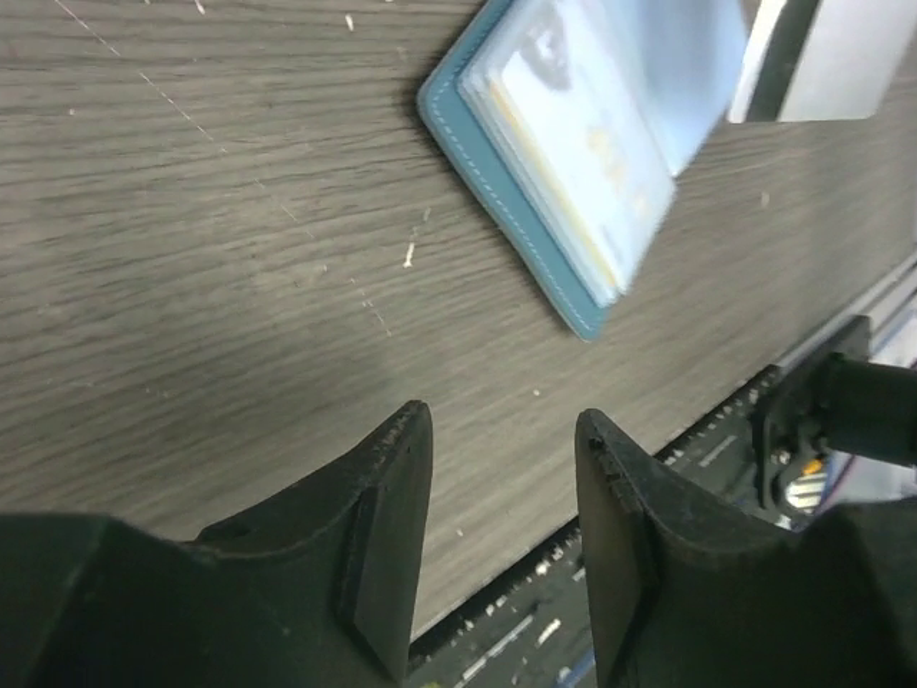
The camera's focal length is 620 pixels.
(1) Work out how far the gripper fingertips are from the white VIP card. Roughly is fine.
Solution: 96 millimeters
